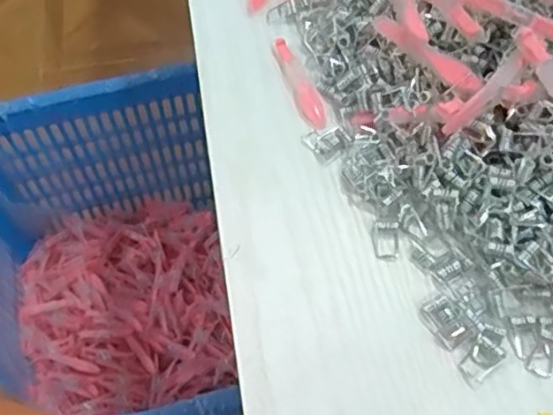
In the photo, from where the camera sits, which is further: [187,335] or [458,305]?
[187,335]

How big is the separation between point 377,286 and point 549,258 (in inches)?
3.63

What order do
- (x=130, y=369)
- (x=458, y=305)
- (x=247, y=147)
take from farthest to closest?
(x=130, y=369) → (x=247, y=147) → (x=458, y=305)

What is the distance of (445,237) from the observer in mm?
357

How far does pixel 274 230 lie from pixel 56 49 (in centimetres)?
134.4

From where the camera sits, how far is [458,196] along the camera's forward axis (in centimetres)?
35.2

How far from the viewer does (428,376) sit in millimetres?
319

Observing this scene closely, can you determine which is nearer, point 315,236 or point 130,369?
point 315,236

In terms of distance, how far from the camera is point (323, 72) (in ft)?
1.374

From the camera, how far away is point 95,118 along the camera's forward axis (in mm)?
904

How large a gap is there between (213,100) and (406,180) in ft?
0.468

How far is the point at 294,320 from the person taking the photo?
0.332 metres

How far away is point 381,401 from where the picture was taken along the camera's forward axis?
31.1cm

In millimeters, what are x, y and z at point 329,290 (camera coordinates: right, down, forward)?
(29, 46, 341)

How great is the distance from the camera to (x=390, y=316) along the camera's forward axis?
1.102ft

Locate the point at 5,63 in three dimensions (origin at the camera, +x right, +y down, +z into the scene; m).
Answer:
(-0.657, -0.351, 1.478)

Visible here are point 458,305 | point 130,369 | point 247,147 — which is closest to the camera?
point 458,305

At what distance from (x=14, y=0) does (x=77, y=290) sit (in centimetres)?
93.0

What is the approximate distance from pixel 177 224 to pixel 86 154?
0.794 ft

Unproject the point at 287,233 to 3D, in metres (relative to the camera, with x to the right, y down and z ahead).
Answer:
(0.006, 0.015, 0.358)

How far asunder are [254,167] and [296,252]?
6.6cm

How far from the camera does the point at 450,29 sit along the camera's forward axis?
394mm

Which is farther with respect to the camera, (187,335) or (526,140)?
(187,335)
